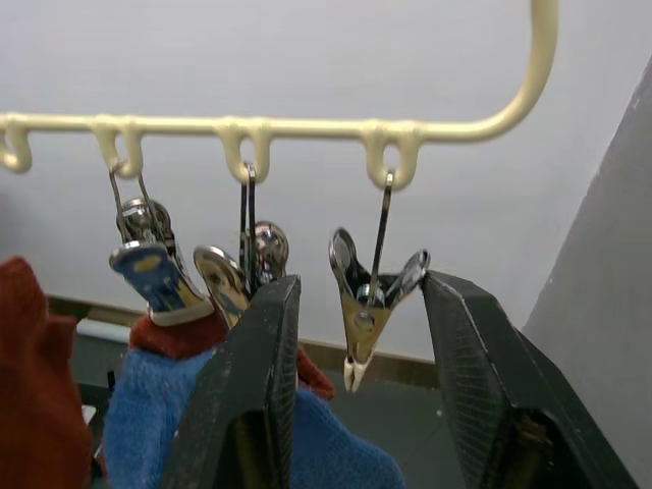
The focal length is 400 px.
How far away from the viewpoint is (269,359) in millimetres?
68

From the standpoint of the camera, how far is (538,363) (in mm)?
67

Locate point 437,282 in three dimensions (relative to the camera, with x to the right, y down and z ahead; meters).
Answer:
(0.027, 0.010, 0.097)

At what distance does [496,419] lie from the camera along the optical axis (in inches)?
2.47

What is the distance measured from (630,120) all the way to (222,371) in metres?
0.855

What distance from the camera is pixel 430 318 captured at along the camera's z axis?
0.103m

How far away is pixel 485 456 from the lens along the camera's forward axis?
0.067m

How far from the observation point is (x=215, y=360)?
69mm

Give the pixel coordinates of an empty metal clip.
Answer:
[368,305]

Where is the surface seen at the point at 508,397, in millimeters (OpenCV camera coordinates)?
(28, 24, 61)

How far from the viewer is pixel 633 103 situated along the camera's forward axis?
68.1cm

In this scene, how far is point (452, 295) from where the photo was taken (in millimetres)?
85
